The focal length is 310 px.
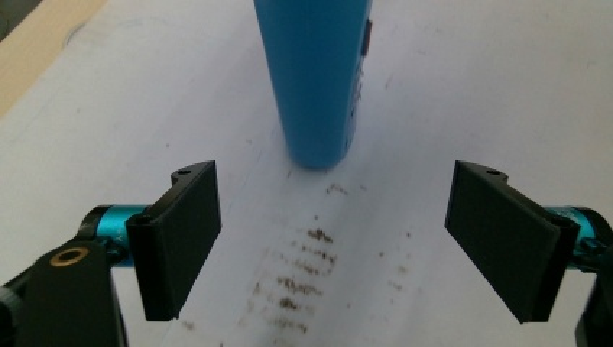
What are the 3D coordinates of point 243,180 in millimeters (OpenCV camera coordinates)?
(-44, 4, 217)

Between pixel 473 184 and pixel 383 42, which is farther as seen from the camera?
pixel 383 42

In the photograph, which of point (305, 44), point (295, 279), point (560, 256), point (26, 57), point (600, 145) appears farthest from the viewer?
point (26, 57)

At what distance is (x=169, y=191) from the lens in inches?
3.30

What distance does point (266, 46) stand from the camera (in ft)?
0.456

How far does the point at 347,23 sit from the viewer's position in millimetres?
122

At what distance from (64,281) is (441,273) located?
18.9 centimetres

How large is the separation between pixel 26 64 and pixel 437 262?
384 mm

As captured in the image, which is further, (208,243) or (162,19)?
(162,19)

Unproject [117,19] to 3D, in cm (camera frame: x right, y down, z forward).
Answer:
(-16.8, -13.7, 27.7)

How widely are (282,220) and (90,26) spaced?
0.248 metres

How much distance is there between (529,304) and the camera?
0.071m

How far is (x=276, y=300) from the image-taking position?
0.617 ft

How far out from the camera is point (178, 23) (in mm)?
272

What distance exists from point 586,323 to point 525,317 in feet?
0.042

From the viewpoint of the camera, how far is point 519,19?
259 mm

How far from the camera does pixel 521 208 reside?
0.074 meters

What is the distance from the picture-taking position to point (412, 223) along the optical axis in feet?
0.664

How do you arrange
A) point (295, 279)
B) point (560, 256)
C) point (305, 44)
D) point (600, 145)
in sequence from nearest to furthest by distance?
point (560, 256) < point (305, 44) < point (295, 279) < point (600, 145)

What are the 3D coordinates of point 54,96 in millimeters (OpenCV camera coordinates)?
(-202, -62, 249)

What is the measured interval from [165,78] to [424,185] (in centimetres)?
21.4

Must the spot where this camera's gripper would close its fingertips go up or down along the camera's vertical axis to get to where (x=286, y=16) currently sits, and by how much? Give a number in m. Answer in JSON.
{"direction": "up", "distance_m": 0.066}

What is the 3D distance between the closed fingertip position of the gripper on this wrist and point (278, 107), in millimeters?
79

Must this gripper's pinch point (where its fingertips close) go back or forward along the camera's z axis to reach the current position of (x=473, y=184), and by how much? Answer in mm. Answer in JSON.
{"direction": "back", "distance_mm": 21}

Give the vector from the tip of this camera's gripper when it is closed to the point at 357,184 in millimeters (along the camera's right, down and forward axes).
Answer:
(25, 0, 100)

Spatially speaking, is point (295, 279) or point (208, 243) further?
point (295, 279)

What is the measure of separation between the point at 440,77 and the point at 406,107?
0.129 feet
